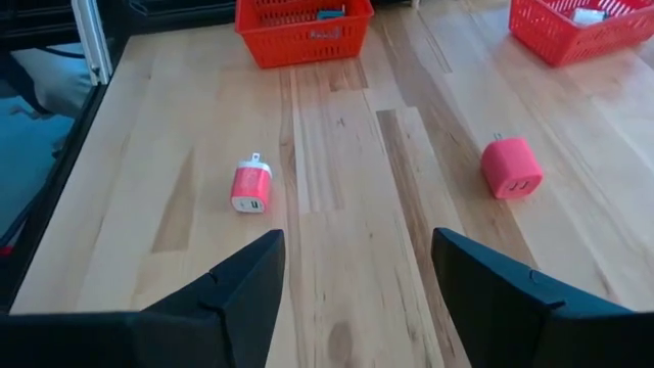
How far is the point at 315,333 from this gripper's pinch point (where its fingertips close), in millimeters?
152

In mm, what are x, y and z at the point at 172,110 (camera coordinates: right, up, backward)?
(-184, 83, -374)

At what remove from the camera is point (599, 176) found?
0.954 feet

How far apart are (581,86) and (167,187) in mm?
444

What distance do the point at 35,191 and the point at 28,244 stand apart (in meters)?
0.481

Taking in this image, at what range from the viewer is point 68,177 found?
32.9cm

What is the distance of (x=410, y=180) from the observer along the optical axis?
0.988 feet

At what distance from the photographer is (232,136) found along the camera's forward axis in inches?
13.62

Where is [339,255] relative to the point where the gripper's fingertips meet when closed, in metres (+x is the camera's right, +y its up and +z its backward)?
(-0.006, -0.038, -0.155)

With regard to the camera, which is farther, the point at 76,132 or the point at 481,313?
the point at 76,132

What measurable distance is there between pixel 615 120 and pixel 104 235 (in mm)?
495

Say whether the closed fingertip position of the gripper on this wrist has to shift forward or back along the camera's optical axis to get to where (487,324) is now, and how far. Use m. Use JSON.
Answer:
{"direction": "back", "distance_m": 0.034}

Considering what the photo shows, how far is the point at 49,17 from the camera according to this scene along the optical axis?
0.481 m

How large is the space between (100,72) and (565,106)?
0.542m

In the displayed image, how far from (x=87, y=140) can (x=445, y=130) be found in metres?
0.380

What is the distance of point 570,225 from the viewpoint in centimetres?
26.6

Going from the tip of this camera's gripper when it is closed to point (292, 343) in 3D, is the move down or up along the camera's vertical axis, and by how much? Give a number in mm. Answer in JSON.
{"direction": "down", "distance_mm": 93}

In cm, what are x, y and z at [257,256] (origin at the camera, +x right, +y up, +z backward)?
(-1.9, -1.8, -8.3)

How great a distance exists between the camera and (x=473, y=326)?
0.267ft

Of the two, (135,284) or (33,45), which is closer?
(135,284)

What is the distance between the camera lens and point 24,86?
0.931 m

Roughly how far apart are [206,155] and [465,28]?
1.189 feet

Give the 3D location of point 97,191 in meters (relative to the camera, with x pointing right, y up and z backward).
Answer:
(-0.227, -0.008, -0.316)

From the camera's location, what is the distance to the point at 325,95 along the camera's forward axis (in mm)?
374

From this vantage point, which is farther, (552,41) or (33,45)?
(33,45)

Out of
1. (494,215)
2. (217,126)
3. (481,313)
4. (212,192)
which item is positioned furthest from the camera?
(217,126)

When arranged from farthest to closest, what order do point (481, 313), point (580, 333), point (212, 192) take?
point (212, 192) > point (481, 313) > point (580, 333)
